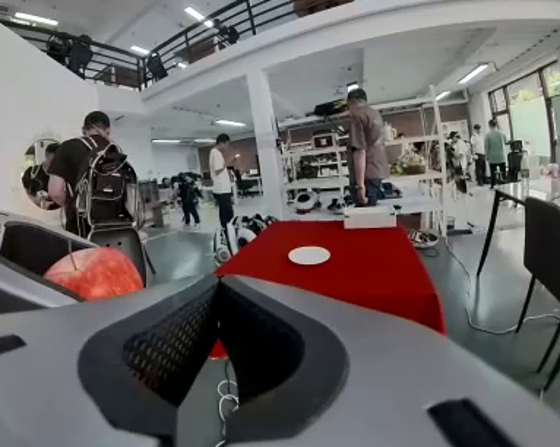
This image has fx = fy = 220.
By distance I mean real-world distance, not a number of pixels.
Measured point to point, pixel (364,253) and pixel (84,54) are 4.72m apart.
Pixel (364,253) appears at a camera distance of 0.86m.
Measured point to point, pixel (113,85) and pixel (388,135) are 4.66m apart.
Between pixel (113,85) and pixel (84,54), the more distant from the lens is pixel (113,85).
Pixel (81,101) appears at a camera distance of 1.21m.
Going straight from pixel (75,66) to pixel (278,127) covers 3.55m.
